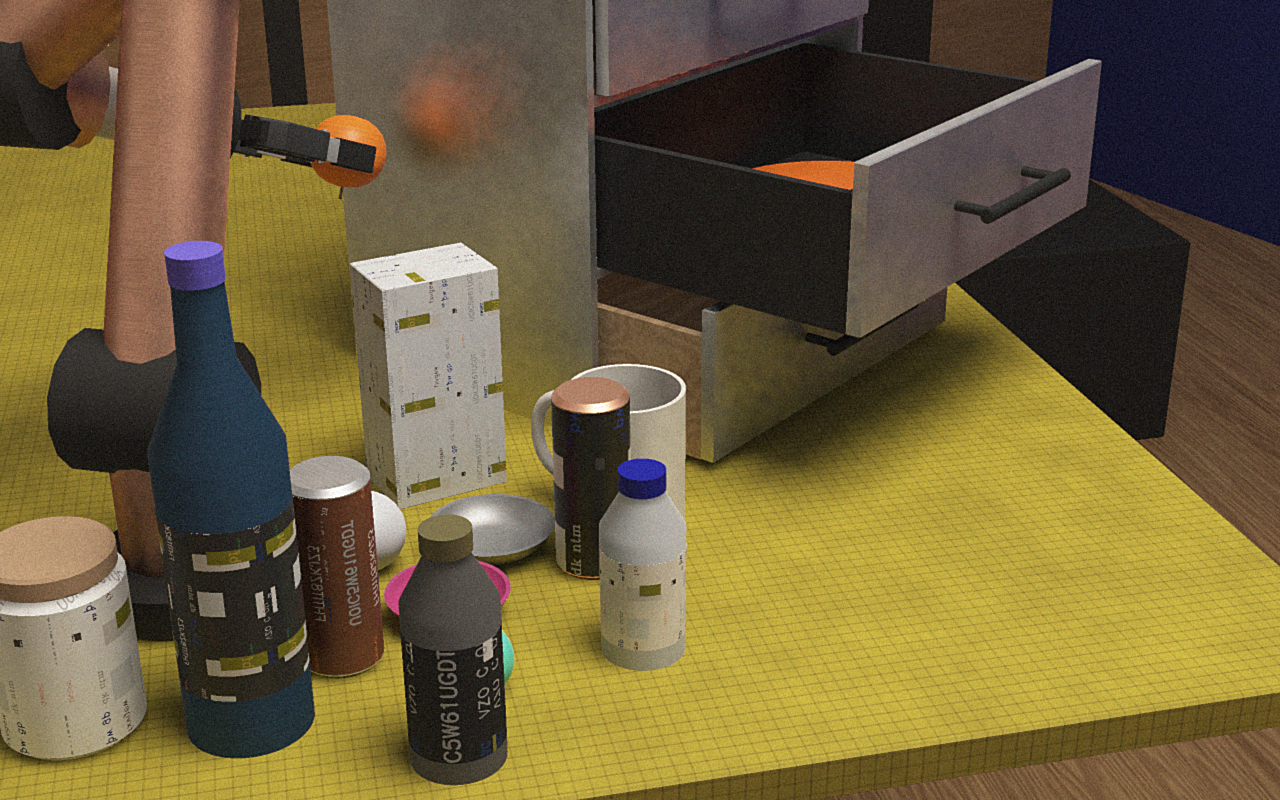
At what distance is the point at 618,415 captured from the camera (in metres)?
1.121

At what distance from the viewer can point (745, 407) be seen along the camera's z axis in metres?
1.327

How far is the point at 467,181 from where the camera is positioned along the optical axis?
4.458 ft

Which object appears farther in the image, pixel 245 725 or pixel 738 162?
pixel 738 162

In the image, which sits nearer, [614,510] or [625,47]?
[614,510]

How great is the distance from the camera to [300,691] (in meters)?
0.997

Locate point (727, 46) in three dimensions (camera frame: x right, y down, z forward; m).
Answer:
(0.070, -0.284, 1.355)

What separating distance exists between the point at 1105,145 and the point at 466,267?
3.747 metres

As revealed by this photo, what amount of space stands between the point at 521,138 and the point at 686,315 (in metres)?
0.335

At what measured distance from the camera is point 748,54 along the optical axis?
140.3 cm

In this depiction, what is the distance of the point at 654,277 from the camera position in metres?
1.286

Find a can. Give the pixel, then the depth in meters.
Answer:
[338,565], 1.025 meters

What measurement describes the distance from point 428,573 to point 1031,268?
89.01 inches

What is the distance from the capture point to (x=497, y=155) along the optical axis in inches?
52.28

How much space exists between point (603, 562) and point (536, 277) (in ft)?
1.181

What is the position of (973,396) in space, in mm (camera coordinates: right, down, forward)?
(285, -3, 1442)

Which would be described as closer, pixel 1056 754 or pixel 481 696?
pixel 481 696

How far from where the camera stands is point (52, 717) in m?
0.968
